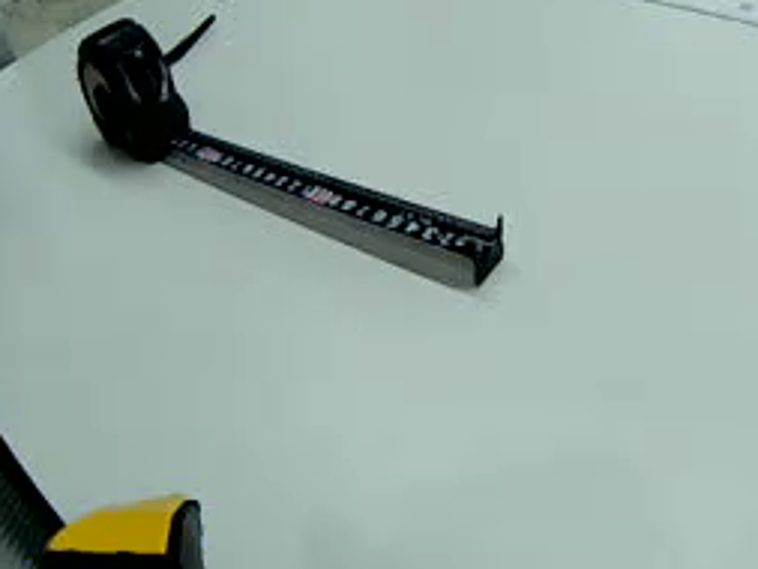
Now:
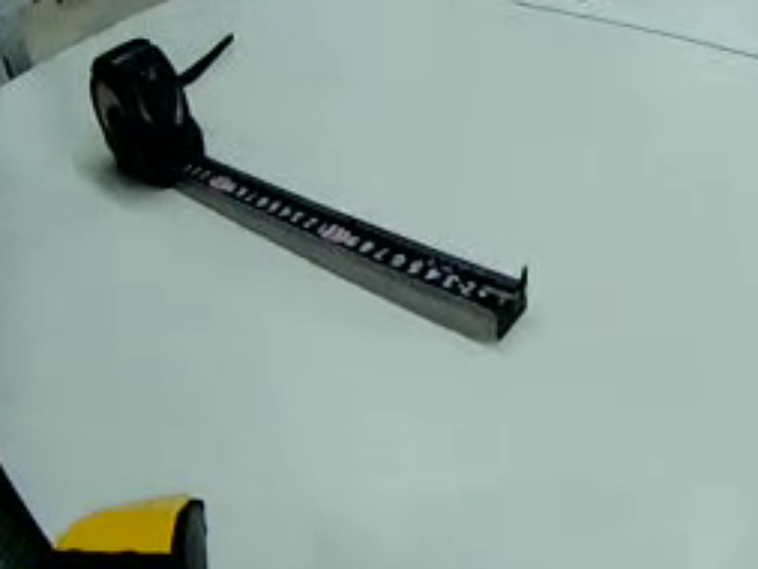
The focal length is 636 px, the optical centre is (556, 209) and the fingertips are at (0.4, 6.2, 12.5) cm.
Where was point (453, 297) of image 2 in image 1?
[432, 248]
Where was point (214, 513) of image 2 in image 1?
[208, 510]
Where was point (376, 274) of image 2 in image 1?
[356, 230]
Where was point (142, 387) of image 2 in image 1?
[134, 354]
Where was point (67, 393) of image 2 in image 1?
[62, 365]
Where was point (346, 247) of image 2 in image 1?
[328, 206]
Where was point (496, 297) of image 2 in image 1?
[473, 245]
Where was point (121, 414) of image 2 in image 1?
[115, 382]
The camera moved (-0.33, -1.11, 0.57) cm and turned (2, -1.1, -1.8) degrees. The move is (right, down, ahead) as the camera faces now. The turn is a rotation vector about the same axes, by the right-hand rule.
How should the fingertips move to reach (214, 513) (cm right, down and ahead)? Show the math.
In image 1: (208, 510)
Lens distortion: too large to triangulate
Depth: about 18.7 cm
Right of the camera: about -12.4 cm
Down from the camera: about 11.0 cm
From the fingertips = (right, down, depth) - fingertips = (-12.4, 11.0, 18.7) - (0.4, 6.2, 12.5) = (-12.8, 4.8, 6.2) cm
Between the fingers? no
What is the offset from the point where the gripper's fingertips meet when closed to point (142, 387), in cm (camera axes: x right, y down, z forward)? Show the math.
In image 1: (134, 354)
Lens distortion: too large to triangulate
Depth: about 22.8 cm
Right of the camera: about -18.2 cm
Down from the camera: about 7.8 cm
From the fingertips = (right, down, depth) - fingertips = (-18.2, 7.8, 22.8) - (0.4, 6.2, 12.5) = (-18.6, 1.6, 10.3) cm
Between the fingers? no
